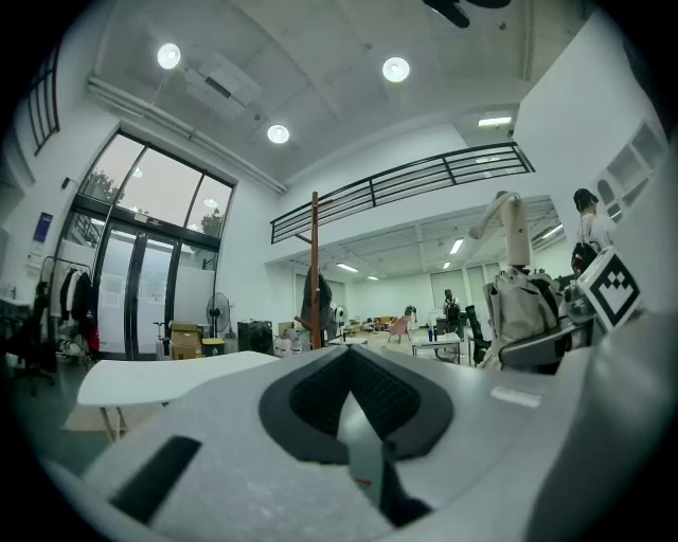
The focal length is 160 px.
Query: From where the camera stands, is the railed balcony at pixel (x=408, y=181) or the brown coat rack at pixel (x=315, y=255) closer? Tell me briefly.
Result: The brown coat rack, by the look of it.
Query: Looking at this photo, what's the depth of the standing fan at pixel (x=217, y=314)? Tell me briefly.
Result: Approximately 2.72 meters.
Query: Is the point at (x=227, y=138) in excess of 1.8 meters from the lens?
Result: Yes.
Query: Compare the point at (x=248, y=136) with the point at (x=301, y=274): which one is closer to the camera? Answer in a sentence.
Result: It's the point at (x=248, y=136).
